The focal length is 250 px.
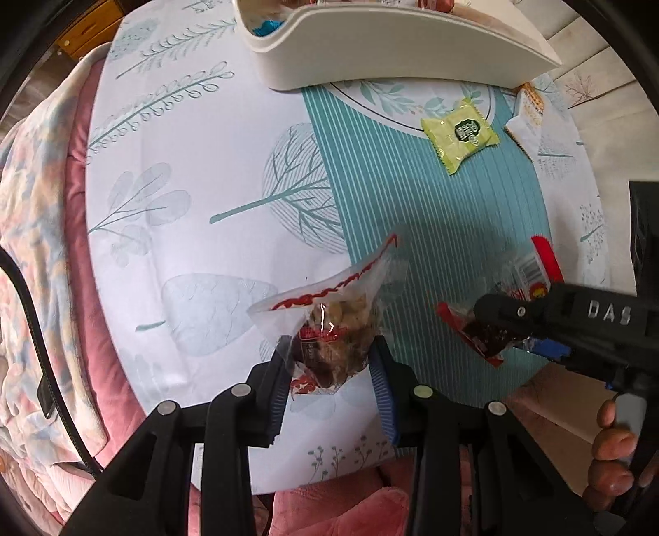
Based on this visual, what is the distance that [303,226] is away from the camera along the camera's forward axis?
0.145 m

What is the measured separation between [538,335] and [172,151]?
0.251 metres

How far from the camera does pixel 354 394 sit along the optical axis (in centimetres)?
15.5

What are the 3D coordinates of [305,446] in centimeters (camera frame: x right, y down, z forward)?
(-1.7, 12.0, 15.4)

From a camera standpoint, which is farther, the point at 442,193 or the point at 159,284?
the point at 442,193

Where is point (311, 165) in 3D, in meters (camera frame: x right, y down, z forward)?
(-0.011, -0.069, 0.144)

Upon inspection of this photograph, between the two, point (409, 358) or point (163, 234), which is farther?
point (409, 358)

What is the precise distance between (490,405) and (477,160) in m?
0.177

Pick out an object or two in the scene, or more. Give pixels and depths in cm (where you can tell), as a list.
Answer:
- clear nut snack (329,334)
- table (197,164): 13.4 cm
- white tray (370,54)

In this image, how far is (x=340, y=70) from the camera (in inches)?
4.95

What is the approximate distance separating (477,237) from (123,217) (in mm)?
253

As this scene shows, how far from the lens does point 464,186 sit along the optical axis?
0.158m

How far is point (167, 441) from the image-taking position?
0.049 metres

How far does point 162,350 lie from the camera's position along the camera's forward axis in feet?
0.450

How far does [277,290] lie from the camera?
5.72 inches

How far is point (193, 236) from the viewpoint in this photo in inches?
5.39

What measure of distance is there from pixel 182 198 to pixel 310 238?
0.086m
